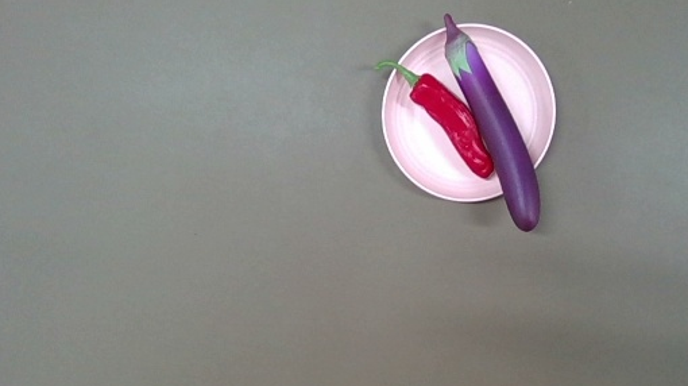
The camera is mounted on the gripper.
Question: Would the purple eggplant need to be nudged right or left to be horizontally centred in the image?
Answer: left

Question: if the fingers only open to 2cm, is the purple eggplant narrow enough for them?
Answer: no

